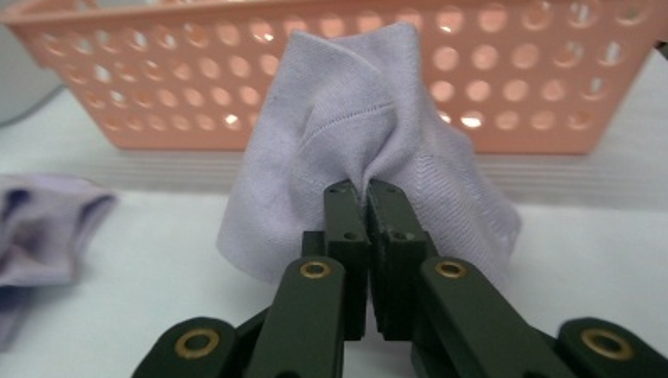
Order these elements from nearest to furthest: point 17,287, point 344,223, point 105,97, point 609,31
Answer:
point 344,223 < point 609,31 < point 17,287 < point 105,97

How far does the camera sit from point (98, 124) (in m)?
0.210

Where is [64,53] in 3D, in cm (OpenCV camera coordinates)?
(-12.9, -6.5, 17.5)

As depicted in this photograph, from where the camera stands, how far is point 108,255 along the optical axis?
6.61 inches

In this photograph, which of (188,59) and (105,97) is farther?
(105,97)

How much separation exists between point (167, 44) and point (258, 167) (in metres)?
0.088

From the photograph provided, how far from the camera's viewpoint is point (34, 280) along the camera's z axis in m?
0.149

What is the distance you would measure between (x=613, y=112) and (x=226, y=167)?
183 mm

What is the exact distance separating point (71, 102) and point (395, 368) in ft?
0.991

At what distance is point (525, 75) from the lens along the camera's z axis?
14.8 cm

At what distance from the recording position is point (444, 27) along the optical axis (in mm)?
139

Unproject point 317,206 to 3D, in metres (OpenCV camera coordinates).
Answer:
(-0.005, 0.005, 0.107)

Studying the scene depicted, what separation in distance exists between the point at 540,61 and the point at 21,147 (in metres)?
0.308

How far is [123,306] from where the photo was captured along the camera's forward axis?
14.8 centimetres

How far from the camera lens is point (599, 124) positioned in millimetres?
159

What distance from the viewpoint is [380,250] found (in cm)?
7.8

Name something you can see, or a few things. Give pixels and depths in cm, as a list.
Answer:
- pink basket (513,125): 16.6 cm
- lilac sock (371,125): 10.4 cm

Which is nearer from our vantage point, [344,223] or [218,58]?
[344,223]
